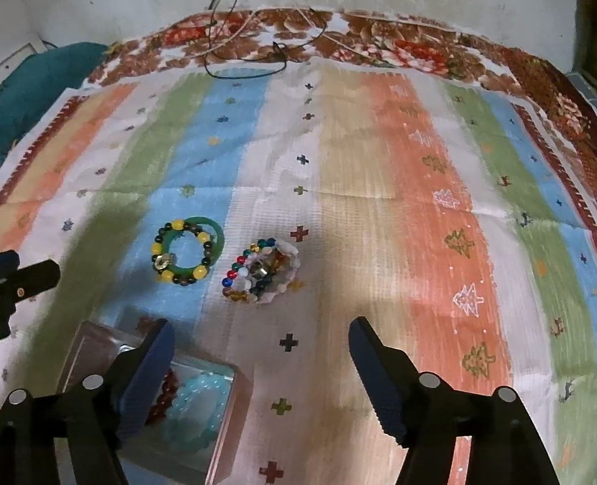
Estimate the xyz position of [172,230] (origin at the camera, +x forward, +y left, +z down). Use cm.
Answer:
(30.8, 14.2, -1.4)

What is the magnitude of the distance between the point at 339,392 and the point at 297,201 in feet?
0.69

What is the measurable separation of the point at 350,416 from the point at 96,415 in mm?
203

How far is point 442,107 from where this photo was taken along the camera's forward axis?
18.91 inches

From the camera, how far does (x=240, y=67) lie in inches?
22.46

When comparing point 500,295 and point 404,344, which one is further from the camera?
point 500,295

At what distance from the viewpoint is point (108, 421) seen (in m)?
0.06

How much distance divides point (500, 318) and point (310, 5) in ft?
2.95

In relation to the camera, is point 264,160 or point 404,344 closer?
point 404,344

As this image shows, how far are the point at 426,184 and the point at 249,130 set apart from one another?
270 millimetres

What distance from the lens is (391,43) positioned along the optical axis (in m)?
0.61

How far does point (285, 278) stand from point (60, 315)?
0.26 metres

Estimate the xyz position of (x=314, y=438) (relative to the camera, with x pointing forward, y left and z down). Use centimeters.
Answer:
(19.3, -1.7, 15.5)

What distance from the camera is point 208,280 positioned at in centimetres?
27.9

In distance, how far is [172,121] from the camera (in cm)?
44.7

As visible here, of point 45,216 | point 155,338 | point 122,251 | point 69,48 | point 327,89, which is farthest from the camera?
point 69,48

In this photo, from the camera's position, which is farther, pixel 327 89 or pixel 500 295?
pixel 327 89

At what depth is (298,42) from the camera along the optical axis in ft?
2.04

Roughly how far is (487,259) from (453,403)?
0.948ft

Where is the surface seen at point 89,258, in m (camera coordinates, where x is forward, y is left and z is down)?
(0.289, 0.255, 0.018)

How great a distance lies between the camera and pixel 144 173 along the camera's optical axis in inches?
14.68

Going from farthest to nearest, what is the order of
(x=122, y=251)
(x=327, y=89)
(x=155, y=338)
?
(x=327, y=89)
(x=122, y=251)
(x=155, y=338)

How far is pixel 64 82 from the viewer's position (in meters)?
0.56
